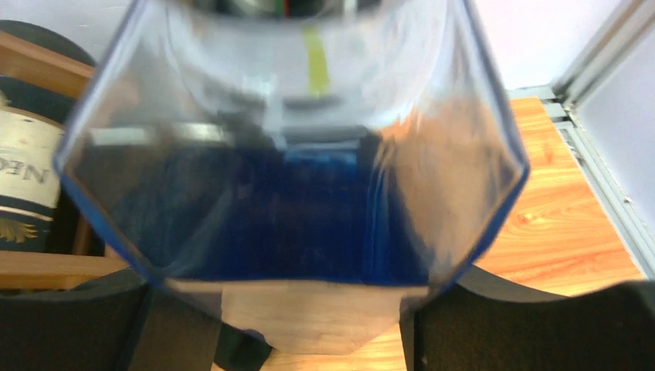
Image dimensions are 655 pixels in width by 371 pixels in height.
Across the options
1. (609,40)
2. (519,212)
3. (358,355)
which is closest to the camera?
(358,355)

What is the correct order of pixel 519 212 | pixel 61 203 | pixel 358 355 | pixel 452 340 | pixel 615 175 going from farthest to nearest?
pixel 615 175 → pixel 519 212 → pixel 358 355 → pixel 61 203 → pixel 452 340

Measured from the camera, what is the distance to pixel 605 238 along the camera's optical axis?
1.031 feet

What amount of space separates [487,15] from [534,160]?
0.524 feet

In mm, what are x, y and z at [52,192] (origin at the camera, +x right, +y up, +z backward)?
(-137, -4, -166)

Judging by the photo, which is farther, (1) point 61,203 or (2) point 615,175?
(2) point 615,175

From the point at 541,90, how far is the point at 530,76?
0.103 feet

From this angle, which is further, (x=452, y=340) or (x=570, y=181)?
(x=570, y=181)

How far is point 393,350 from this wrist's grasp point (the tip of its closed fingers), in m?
0.183

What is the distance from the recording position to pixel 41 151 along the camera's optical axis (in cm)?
16.9

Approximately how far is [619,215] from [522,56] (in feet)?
0.665

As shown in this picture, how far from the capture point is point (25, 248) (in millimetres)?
148

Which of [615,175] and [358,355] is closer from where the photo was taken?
[358,355]

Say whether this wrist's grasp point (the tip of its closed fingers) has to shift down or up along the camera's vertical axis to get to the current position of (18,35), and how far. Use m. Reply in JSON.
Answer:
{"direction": "up", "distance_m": 0.099}

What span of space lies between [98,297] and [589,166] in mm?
477

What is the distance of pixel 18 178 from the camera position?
156 mm

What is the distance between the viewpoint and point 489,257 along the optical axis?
308mm

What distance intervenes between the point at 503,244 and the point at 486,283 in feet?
0.886

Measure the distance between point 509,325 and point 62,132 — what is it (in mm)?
224

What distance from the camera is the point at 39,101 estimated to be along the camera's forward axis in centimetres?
17.9

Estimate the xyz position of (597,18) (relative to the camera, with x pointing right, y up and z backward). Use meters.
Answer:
(0.285, 0.173, -0.344)

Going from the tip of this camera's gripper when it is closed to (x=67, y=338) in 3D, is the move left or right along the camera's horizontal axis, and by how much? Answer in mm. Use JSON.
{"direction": "left", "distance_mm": 33}

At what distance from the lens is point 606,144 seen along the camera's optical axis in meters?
0.395

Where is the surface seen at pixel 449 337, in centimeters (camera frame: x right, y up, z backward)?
(2.4, -3.0, -6.4)

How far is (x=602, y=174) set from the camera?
382 millimetres

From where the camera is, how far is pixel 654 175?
13.71 inches

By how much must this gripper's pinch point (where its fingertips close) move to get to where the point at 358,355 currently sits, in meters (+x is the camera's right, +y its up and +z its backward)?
(0.034, -0.121, -0.122)
